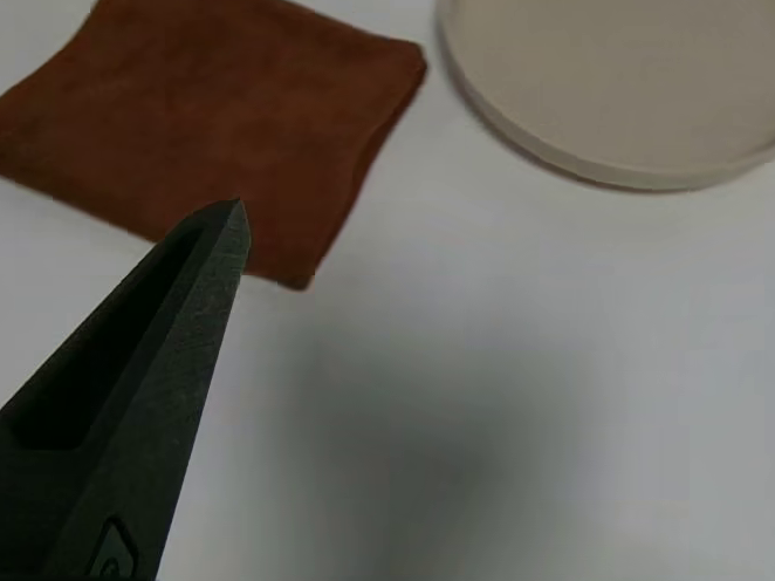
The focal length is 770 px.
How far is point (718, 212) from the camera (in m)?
0.39
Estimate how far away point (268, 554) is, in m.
0.29
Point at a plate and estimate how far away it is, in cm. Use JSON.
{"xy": [638, 20], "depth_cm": 44.5}
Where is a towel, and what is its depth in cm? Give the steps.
Location: (217, 96)
Endpoints: (48, 61), (366, 170)
Apparent size = sqrt((366 - 48)^2 + (170 - 61)^2) = 336 px
Real size ≈ 18.0 cm
Depth = focal length * real size / apparent size = 770 * 18.0 / 336 = 41.2 cm
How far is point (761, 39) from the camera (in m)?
0.44
